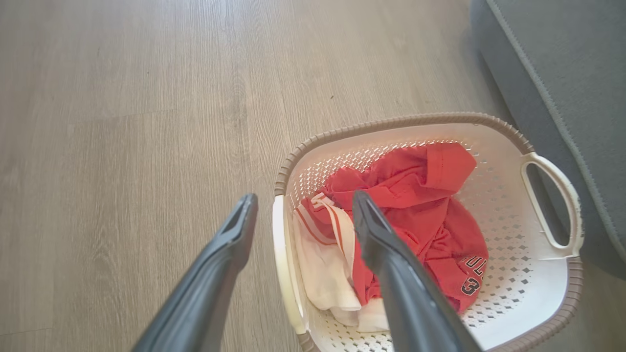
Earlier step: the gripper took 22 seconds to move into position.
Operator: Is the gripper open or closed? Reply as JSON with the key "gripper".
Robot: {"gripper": "open"}
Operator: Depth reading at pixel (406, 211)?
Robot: Pixel (406, 211) is at a depth of 30.7 cm.
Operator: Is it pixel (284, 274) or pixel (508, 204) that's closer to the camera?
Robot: Looking at pixel (284, 274) and pixel (508, 204), the camera sits closer to pixel (284, 274).
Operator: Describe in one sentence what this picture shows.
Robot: A gripper is held over a white basket with a beige rim containing red and white clothes, on a wood-look floor beside a grey upholstered piece of furniture.
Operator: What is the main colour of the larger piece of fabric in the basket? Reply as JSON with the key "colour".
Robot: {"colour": "red"}
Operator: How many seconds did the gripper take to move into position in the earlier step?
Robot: It took 22 seconds.
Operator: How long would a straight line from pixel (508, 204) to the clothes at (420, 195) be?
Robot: In the real scene, pixel (508, 204) and the clothes at (420, 195) are separated by 10.9 cm, point to point.
